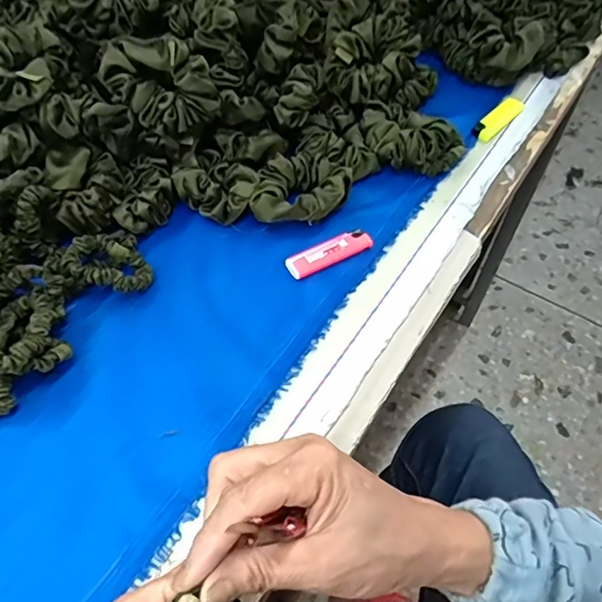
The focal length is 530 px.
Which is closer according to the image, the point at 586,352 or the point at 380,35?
the point at 380,35

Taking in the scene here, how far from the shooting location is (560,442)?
3.972ft

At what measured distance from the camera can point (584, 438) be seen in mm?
1214

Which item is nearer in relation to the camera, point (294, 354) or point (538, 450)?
point (294, 354)

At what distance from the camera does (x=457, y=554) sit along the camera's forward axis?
257mm

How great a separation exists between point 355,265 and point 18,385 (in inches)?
11.86

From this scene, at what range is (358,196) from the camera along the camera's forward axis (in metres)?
0.545

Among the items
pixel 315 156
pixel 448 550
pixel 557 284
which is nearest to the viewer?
pixel 448 550

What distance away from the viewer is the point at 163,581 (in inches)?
9.47

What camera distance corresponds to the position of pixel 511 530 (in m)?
0.266

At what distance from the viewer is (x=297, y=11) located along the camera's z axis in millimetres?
550

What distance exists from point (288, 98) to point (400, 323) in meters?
0.252

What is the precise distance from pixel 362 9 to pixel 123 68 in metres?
0.307

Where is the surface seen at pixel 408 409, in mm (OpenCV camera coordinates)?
(253, 255, 1244)

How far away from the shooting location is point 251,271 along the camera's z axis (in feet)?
1.607

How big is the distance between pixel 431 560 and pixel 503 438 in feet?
1.315

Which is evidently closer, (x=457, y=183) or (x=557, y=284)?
(x=457, y=183)

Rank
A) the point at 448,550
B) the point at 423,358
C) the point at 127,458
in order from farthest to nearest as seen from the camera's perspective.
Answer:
the point at 423,358, the point at 127,458, the point at 448,550

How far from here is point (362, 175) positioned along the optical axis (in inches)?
21.84

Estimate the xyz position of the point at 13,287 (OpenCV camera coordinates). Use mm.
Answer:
(-230, -10, 422)

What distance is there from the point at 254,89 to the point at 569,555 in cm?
50.9

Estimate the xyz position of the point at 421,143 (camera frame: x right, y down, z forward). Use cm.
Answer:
(12.3, -16.2, 54.1)

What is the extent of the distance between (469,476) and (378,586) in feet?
1.212
